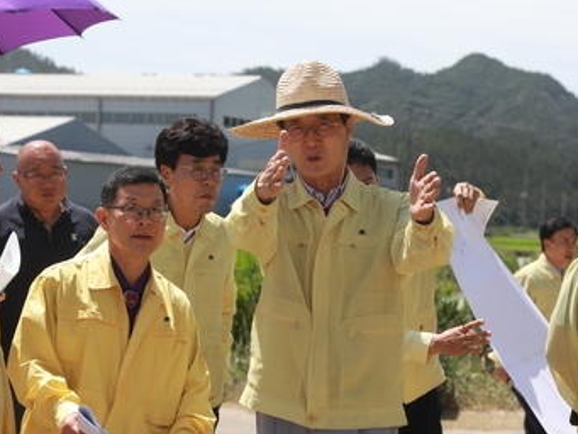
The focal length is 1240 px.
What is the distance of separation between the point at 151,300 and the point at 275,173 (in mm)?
697

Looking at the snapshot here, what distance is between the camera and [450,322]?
1340 centimetres

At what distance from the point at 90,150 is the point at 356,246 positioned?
147 ft

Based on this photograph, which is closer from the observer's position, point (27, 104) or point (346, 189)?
point (346, 189)

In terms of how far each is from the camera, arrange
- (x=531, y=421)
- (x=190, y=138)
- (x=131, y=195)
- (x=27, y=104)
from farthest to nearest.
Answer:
(x=27, y=104) > (x=531, y=421) > (x=190, y=138) > (x=131, y=195)

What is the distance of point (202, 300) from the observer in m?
6.17

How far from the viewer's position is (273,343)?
4979 mm

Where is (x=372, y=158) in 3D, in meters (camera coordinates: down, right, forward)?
(-0.32, 0.45, 6.70)

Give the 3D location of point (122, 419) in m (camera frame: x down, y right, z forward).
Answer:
(0.71, -0.59, 4.40)

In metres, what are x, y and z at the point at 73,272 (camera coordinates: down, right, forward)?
(0.20, -0.79, 4.56)

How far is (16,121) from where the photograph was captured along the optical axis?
47099 mm

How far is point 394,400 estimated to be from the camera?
193 inches

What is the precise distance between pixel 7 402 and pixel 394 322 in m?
1.71

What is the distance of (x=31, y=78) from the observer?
61869mm

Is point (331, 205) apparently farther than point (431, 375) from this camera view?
No

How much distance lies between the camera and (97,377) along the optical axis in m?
4.40

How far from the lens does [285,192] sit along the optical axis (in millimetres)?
5121

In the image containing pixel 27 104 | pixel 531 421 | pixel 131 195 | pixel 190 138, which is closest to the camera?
pixel 131 195

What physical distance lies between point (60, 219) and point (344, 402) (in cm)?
237

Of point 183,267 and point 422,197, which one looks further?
point 183,267

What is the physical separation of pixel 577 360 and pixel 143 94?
54.0 meters

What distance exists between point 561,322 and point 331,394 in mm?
989

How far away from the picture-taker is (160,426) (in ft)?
14.6
